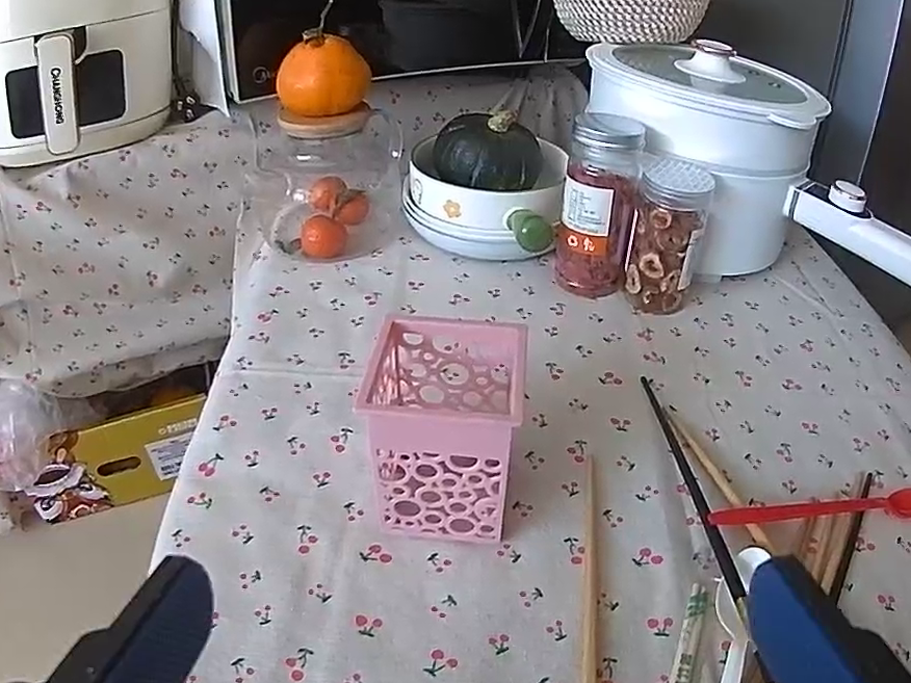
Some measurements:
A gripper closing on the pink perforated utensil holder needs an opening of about 6.8 centimetres.
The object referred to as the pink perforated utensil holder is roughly 11.7 centimetres long.
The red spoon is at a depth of 36.1 centimetres.
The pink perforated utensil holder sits 30.9 centimetres from the camera.
